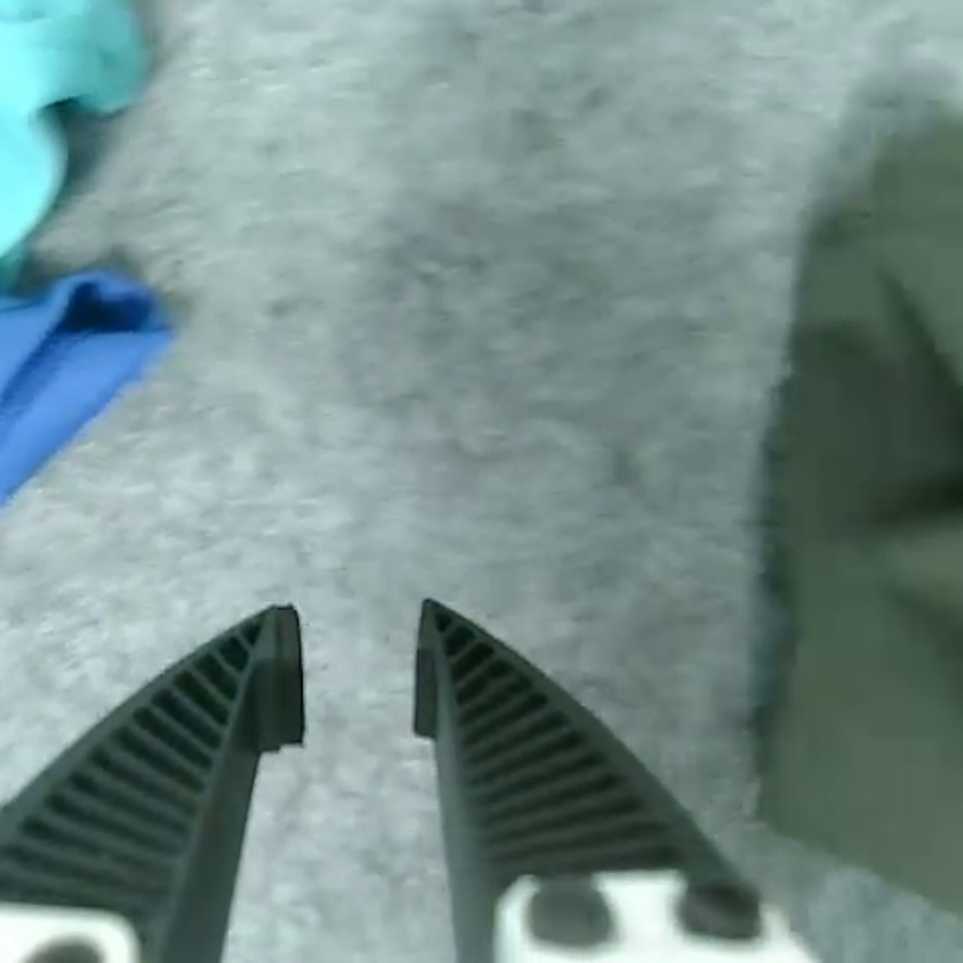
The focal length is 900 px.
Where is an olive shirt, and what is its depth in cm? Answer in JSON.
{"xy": [899, 504], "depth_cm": 18.8}
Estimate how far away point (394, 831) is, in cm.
20.4
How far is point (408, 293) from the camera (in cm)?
19.8
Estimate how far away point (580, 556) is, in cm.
19.9
